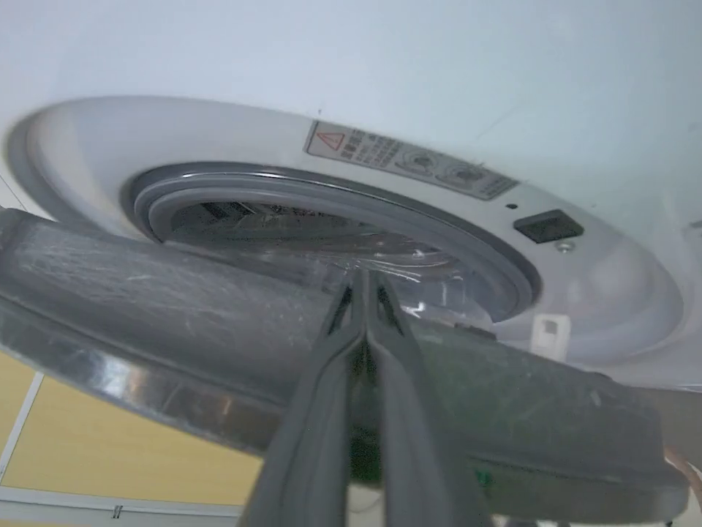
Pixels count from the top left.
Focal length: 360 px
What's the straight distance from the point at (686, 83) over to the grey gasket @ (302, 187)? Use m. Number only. 0.143
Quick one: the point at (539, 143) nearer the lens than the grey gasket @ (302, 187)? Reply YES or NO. YES
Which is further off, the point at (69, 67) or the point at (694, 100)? point at (69, 67)
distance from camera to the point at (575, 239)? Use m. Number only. 0.168
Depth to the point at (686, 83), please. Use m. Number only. 0.067
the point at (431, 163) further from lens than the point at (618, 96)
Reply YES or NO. YES
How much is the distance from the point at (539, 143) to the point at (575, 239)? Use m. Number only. 0.098
